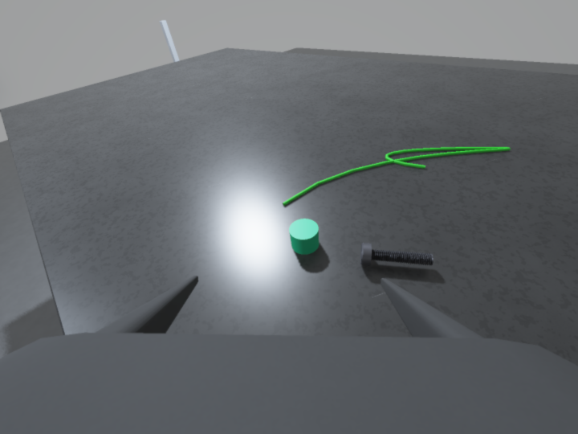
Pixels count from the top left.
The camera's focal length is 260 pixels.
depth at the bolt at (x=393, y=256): 214 millimetres
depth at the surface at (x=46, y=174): 426 millimetres
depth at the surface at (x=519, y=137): 352 millimetres
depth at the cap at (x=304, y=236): 230 millimetres
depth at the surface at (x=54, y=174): 421 millimetres
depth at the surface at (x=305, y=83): 639 millimetres
